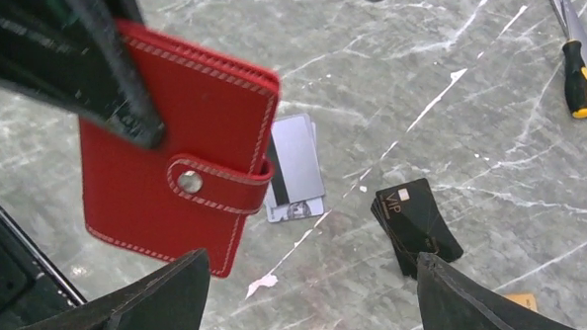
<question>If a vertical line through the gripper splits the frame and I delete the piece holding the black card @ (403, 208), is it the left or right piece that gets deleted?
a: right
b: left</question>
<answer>a</answer>
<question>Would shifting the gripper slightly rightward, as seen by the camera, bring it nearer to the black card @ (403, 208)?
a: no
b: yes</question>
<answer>b</answer>
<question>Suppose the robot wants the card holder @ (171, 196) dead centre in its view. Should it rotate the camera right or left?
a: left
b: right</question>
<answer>a</answer>
